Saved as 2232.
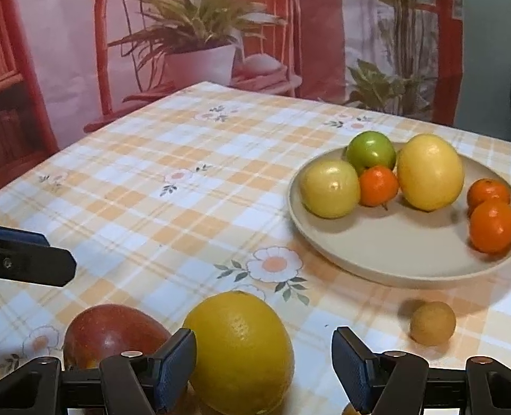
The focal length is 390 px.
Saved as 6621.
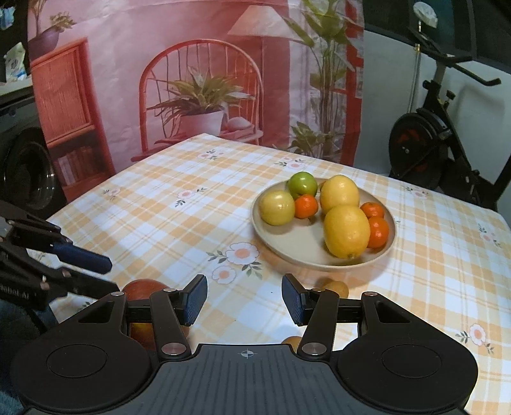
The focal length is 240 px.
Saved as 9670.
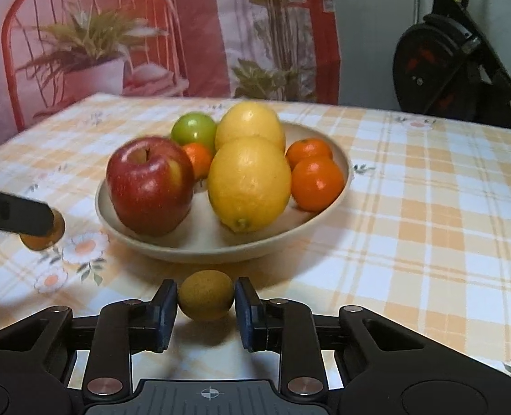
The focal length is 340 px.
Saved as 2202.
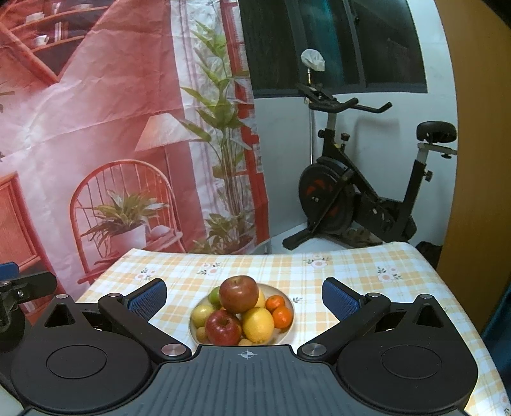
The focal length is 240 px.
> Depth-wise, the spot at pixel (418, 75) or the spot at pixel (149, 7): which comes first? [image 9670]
spot at pixel (149, 7)
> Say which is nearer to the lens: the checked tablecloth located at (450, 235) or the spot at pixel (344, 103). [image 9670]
checked tablecloth located at (450, 235)
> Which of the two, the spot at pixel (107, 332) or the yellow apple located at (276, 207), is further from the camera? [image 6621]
yellow apple located at (276, 207)
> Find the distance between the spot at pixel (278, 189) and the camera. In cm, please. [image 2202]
166.0
